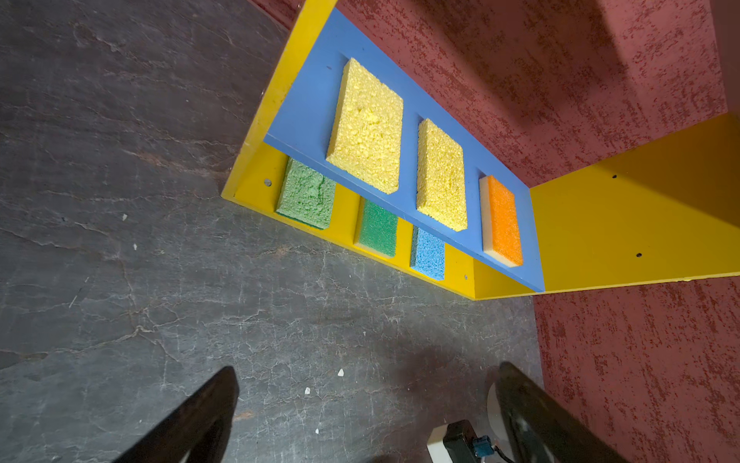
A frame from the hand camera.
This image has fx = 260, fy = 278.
Is the gripper's horizontal pixel coordinate smaller or larger than the orange-faced sponge seen at (502, 243)'s, when x is measured from the right edge of the camera image? larger
Reading the photo as a north-up map, which of the green sponge seen at (306, 195) or the yellow sponge seen at (368, 119) would you reach first when walking in from its northern edge? the yellow sponge
Of the two upright gridlines in a rule-of-thirds overlay, which one, left or right, is closer to the orange-faced sponge seen at (502, 243)? right
With only the camera's flash lighting them and equally reflective surfaces, which should I tell someone will look brighter, the yellow sponge seen at (368, 119) or the blue sponge seen at (428, 246)? the yellow sponge
Suppose a radar at the camera lens pinged once. Would the echo off the blue sponge seen at (428, 246) arrive after the echo off the yellow sponge seen at (368, 119)? yes
For a person facing the camera, which one is on their left, the green sponge seen at (306, 195) or the blue sponge seen at (428, 246)? the blue sponge
